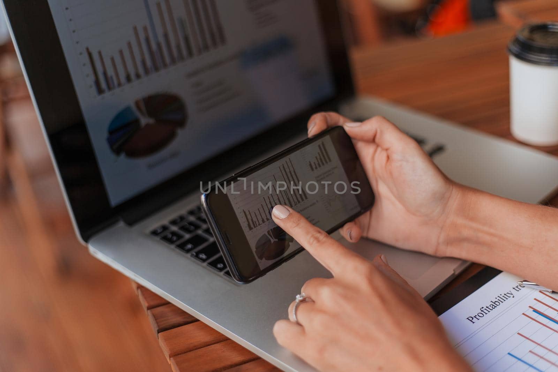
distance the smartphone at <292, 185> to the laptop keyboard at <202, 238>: 102 mm
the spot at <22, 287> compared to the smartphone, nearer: the smartphone
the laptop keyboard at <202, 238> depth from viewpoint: 680 mm
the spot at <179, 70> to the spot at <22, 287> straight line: 355 mm
